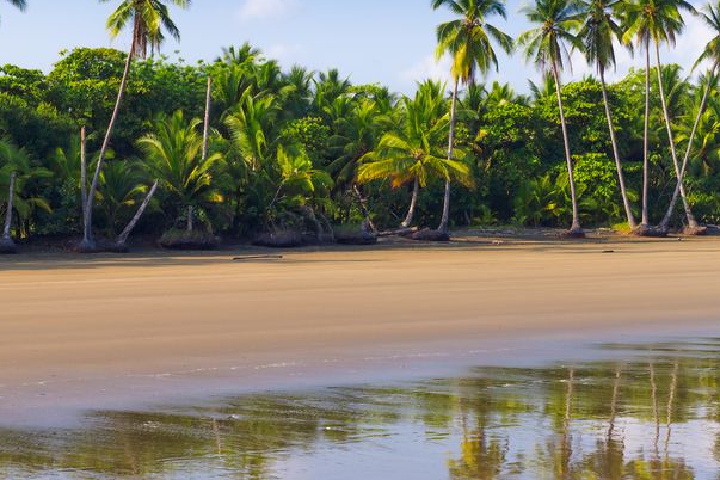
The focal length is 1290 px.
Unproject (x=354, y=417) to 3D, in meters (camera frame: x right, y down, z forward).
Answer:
(-0.04, 1.08, 7.84)

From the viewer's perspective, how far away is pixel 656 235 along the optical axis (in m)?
52.1

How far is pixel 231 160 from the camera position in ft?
131

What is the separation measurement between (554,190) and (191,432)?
161 feet

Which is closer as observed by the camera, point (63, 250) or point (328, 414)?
point (328, 414)

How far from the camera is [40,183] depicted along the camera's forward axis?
37617 millimetres

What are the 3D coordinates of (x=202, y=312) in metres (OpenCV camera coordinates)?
(-1.92, 0.88, 15.65)

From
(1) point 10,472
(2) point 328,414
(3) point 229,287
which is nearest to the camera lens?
(1) point 10,472

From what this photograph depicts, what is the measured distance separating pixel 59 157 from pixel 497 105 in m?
25.1

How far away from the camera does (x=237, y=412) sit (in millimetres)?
8000

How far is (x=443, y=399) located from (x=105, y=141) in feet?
99.4

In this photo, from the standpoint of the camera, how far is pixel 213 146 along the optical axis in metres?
39.9

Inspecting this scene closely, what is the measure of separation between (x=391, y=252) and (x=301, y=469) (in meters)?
31.9

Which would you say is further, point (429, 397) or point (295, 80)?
point (295, 80)

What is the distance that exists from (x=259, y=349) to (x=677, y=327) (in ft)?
16.5

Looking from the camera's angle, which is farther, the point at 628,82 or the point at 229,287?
the point at 628,82

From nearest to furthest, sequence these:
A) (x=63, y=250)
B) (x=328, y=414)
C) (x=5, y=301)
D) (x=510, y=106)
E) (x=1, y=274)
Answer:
(x=328, y=414), (x=5, y=301), (x=1, y=274), (x=63, y=250), (x=510, y=106)

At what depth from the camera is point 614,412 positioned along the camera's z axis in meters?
8.00

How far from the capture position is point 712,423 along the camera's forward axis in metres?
7.59

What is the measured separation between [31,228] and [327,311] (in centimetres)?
2563

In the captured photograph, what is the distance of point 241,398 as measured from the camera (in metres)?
8.66

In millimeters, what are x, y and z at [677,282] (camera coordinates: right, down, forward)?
(5478, 732, 22303)

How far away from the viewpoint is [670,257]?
109 feet
